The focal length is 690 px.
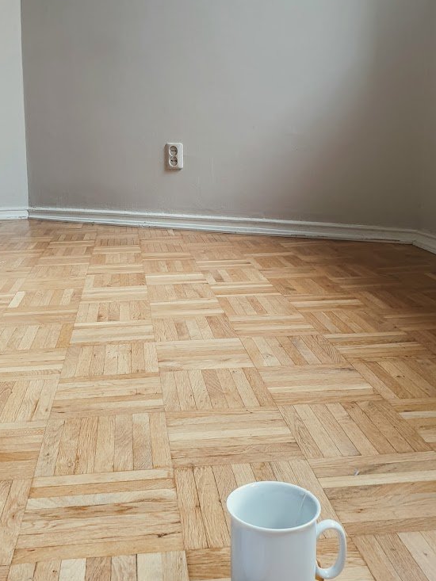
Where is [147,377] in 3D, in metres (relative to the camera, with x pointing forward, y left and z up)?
(1.07, 0.11, -0.14)

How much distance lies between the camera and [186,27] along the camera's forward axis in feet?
8.01

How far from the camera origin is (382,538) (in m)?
0.67

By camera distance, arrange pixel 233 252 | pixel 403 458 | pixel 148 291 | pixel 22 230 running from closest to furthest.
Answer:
pixel 403 458 → pixel 148 291 → pixel 233 252 → pixel 22 230

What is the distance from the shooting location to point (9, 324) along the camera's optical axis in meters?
1.35

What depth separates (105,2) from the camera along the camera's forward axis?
2515 mm

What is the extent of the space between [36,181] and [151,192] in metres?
0.52

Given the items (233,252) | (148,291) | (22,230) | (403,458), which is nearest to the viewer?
(403,458)

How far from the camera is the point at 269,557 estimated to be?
52cm

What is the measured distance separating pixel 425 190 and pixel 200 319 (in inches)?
46.2

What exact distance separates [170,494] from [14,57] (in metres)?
2.38

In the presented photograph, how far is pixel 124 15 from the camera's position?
2.51 metres

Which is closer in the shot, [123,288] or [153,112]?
[123,288]

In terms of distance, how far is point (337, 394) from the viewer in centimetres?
102

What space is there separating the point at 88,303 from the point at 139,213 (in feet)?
3.85

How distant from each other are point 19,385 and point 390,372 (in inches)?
22.8

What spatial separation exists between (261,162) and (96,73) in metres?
0.73

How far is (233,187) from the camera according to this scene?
8.23 feet

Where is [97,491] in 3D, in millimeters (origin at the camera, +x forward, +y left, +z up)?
(751, 131, -217)

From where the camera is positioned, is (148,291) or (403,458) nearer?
(403,458)

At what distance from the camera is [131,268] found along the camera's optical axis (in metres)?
1.88

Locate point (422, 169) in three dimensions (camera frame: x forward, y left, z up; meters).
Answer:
(2.26, -0.67, 0.40)
